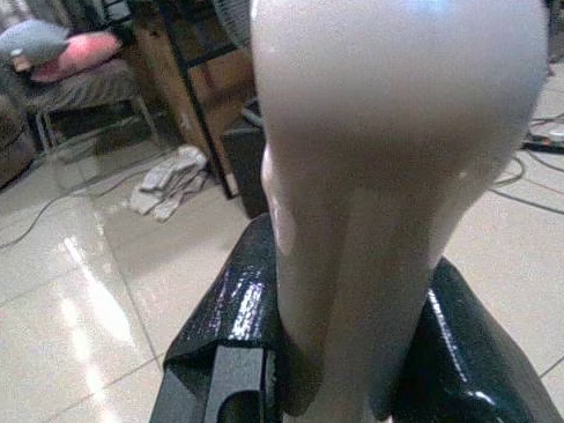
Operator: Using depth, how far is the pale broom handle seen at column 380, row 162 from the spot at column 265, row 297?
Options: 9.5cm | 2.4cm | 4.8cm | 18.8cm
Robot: 2.4cm
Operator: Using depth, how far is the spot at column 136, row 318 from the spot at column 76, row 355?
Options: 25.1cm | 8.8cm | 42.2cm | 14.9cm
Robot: 14.9cm
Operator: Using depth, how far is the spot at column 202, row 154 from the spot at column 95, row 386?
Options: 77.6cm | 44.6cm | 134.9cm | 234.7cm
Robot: 77.6cm
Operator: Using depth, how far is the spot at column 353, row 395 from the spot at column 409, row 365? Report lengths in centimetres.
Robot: 0.9cm.
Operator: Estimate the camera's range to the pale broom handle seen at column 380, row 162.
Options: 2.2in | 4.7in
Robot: 2.2in
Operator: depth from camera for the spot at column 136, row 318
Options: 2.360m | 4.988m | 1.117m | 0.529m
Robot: 1.117m
